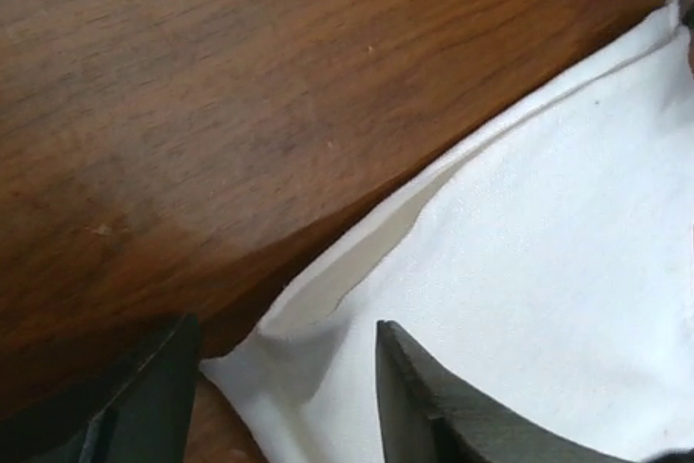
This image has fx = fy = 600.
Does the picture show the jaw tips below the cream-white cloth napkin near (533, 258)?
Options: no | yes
yes

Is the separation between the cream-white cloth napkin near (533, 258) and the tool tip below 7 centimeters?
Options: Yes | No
No

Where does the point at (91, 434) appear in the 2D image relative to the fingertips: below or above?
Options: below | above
below

